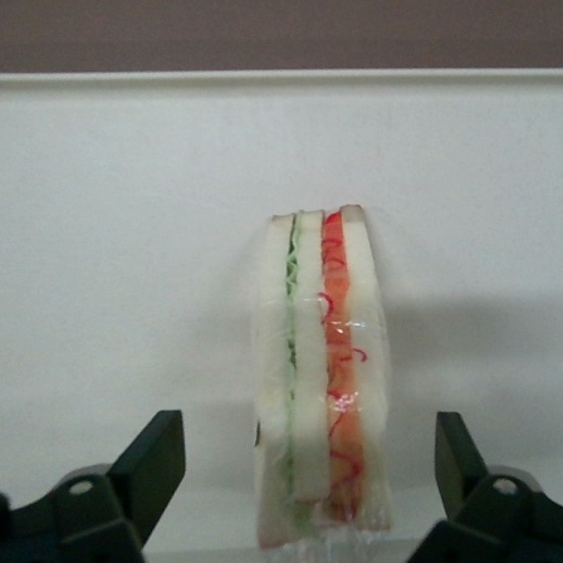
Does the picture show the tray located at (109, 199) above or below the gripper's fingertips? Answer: Above.
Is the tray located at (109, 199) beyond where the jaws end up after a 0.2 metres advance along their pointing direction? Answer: No.
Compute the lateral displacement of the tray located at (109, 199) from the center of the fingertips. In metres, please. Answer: 0.107 metres left.
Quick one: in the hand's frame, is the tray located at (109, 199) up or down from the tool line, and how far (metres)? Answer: 0.072 metres up.
